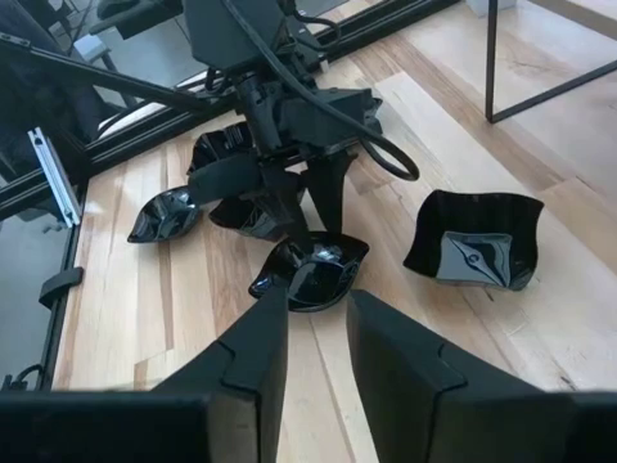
If I flick the glossy black dish seen at (476, 236) sideways toward whichever left-or-right border of the image is closest, does it go right or left?
(a) left
(b) right
Answer: b
Which vertical line of a 3x3 composition grid lies farther from the glossy black plate seen at (170, 212): left or right?
(a) right
(b) left
Answer: a
Suppose the image were accidentally flipped left-to-right. On which side of centre would the glossy black dish seen at (476, 236) then be, left or right?
(a) left
(b) right
Answer: a
